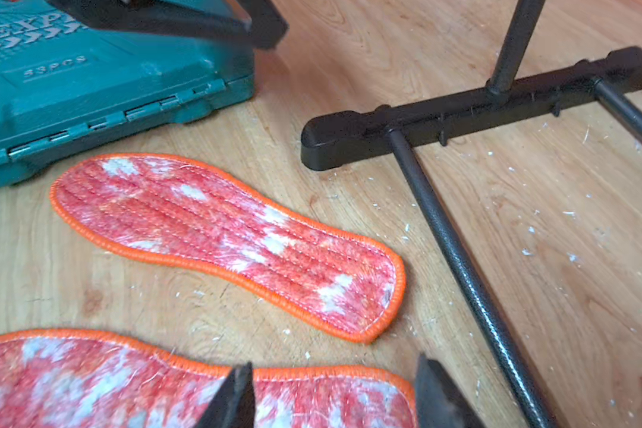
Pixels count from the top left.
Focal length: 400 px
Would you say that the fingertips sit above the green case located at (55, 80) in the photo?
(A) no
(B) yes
(A) no
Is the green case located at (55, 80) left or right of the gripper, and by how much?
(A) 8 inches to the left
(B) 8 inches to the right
(A) 8 inches to the left
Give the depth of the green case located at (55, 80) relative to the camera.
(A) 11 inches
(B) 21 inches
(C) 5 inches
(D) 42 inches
(A) 11 inches
